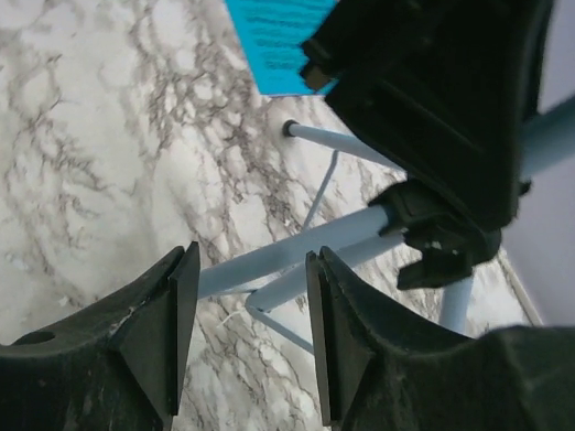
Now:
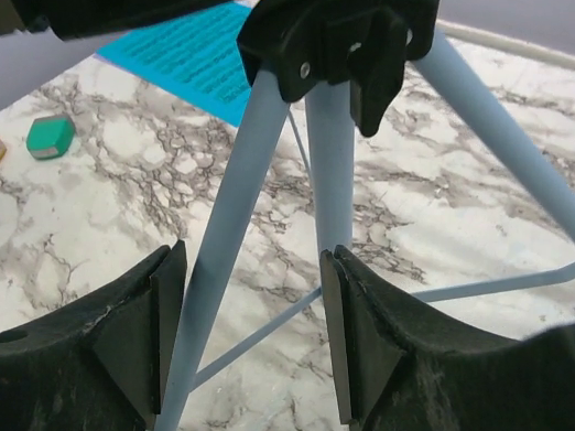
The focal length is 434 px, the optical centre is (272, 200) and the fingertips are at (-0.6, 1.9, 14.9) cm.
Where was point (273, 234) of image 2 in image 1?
[229, 198]
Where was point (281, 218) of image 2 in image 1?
[242, 191]
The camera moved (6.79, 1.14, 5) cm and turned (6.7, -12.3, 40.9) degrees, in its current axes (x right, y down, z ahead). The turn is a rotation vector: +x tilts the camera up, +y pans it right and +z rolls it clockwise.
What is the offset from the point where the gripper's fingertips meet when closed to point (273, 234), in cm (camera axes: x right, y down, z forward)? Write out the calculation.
Same point in image 1: (229, 198)
Lens distortion: small
With the camera's turn undone = (229, 198) rotated by (-6.7, 12.3, -40.9) degrees = (342, 242)
Disparity in x = 342 - 273 = 69 px
Pixels from centre = 342 - 272 = 70 px
Depth = (focal length * move right - pixels from centre * move ahead) / disparity = (434 * 6.79 - 70 * 5) / 69 = (2946.86 - 350) / 69 = 2596.86 / 69 = 37.6 cm
Right of the camera = (x - centre x) * depth / focal length = (273 - 272) * 37.6 / 434 = 0.1 cm
Down from the camera = (y - centre y) * depth / focal length = (234 - 200) * 37.6 / 434 = 2.9 cm
From the fingertips = (right, down, depth) - fingertips = (0.1, 2.9, 37.6) - (-0.6, 1.9, 14.9) = (0.7, 1.0, 22.7) cm
Between the fingers? no
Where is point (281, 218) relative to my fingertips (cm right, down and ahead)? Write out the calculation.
Same point in image 1: (242, 191)
Lens distortion: small
With the camera's turn undone = (242, 191) rotated by (-6.7, 12.3, -40.9) degrees = (347, 228)
Disparity in x = 347 - 281 = 66 px
Pixels from centre = 347 - 272 = 75 px
Depth = (focal length * move right - pixels from centre * move ahead) / disparity = (434 * 6.79 - 75 * 5) / 66 = (2946.86 - 375) / 66 = 2571.86 / 66 = 39.0 cm
Right of the camera = (x - centre x) * depth / focal length = (281 - 272) * 39.0 / 434 = 0.8 cm
Down from the camera = (y - centre y) * depth / focal length = (218 - 200) * 39.0 / 434 = 1.6 cm
From the fingertips = (right, down, depth) - fingertips = (0.8, 1.6, 39.0) - (-0.6, 1.9, 14.9) = (1.4, -0.3, 24.1) cm
Between the fingers? no
